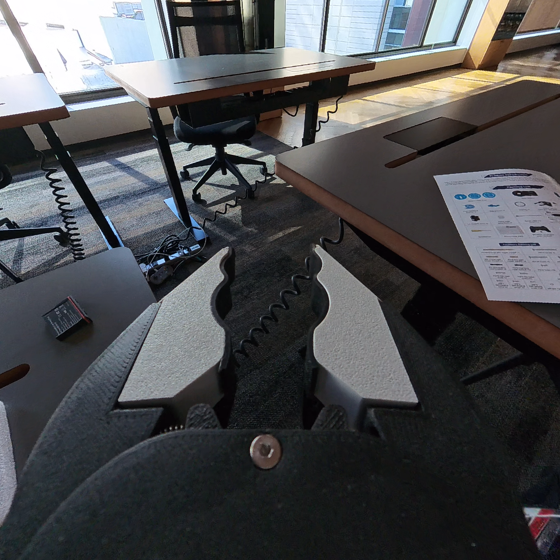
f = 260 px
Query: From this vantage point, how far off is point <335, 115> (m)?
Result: Roughly 3.092 metres from the viewpoint.
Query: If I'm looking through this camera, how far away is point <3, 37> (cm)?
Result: It's about 190.3 centimetres away.
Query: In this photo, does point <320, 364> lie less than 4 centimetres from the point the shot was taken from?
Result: No
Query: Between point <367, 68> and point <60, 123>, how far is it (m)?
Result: About 2.550 metres.
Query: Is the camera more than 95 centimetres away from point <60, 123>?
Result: Yes
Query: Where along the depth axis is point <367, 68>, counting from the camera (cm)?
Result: It's 132.6 centimetres away.
